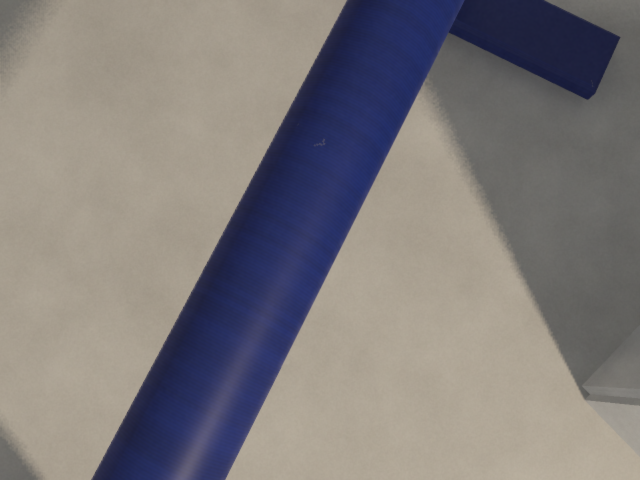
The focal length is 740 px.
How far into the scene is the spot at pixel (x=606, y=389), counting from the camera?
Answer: 29.1 centimeters
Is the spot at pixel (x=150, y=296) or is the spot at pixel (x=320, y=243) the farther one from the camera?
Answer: the spot at pixel (x=150, y=296)
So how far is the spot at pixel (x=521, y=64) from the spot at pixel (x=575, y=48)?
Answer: 2.4 centimeters
